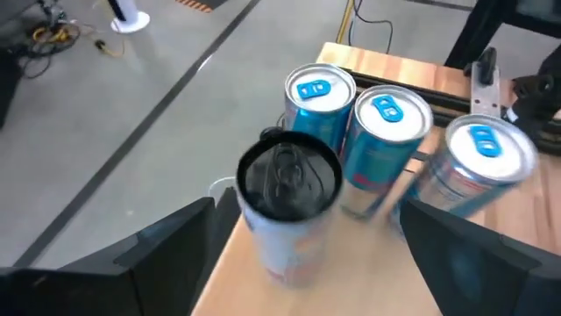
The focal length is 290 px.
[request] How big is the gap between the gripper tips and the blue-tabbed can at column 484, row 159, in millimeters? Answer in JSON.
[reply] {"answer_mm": 125}
